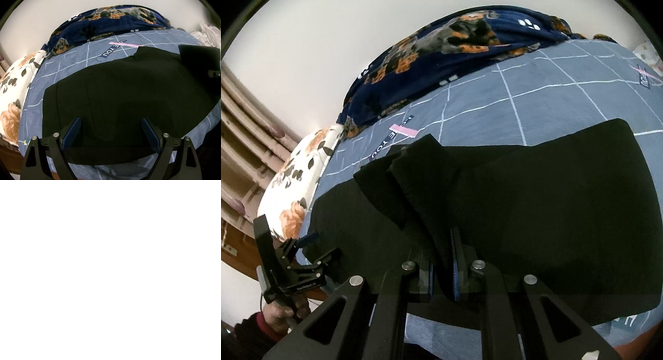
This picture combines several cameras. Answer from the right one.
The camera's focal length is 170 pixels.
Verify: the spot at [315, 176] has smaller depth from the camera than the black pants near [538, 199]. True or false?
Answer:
False.
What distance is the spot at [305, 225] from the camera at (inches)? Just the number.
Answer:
17.6
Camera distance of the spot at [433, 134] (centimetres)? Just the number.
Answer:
27.2
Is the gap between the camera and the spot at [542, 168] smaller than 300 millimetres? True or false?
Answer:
True.
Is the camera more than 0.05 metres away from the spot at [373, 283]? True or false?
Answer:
True.
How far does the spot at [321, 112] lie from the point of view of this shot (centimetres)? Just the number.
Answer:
66.6
